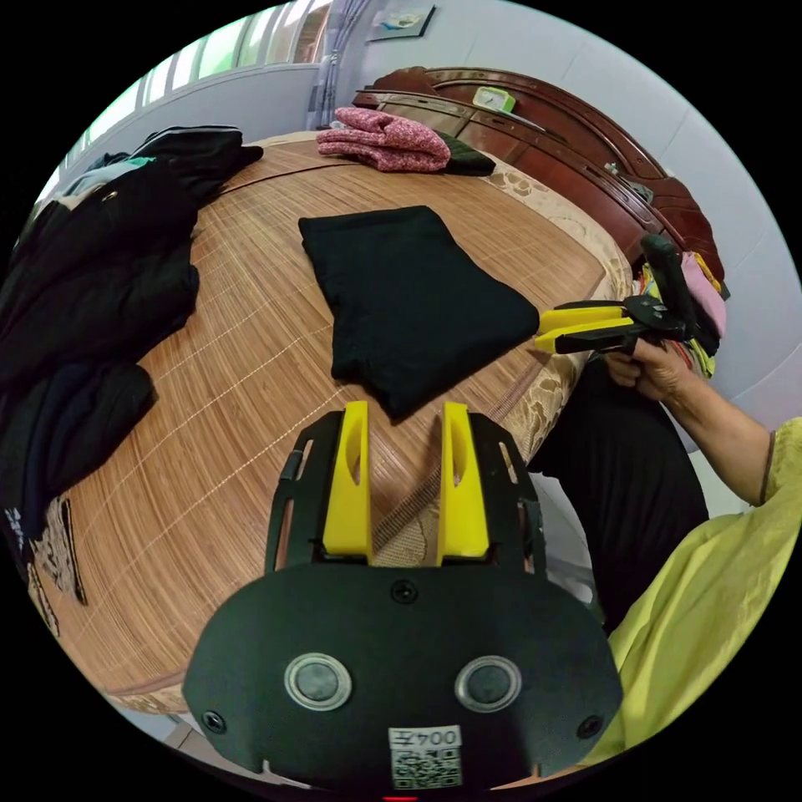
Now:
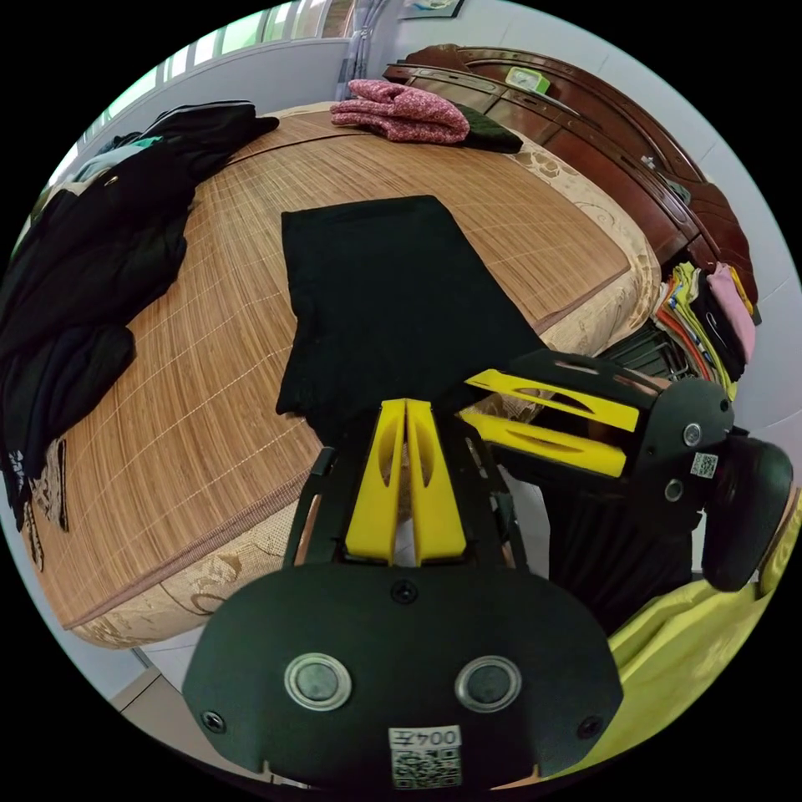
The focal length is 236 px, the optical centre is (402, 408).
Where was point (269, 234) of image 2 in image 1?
[296, 263]
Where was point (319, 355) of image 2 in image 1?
[403, 386]
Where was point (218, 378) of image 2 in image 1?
[281, 419]
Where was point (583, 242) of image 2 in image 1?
[565, 257]
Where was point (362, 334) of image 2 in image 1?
[435, 364]
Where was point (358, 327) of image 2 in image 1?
[430, 357]
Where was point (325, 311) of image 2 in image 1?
[396, 343]
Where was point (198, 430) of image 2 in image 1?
[267, 478]
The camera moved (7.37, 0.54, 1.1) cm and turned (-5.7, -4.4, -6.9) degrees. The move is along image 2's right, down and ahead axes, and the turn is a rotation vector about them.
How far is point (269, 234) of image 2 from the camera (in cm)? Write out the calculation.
Match in image 1: (296, 263)
Lens distortion: too large to triangulate
Estimated depth ≈ 20.4 cm
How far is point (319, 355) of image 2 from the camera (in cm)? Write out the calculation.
Match in image 1: (403, 386)
Lens distortion: small
Without the rotation = (403, 386) rotated by (5.7, 4.4, 6.9) degrees = (425, 363)
Parallax in x = 425 - 319 = 106 px
Pixels from centre = 425 - 402 = 23 px
Depth = (focal length · move right - pixels from centre · move ahead) / parallax = (236 · 7.37 - 23 · 1.1) / 106 = (1739.32 - 25.3) / 106 = 1714.02 / 106 = 16.2 cm
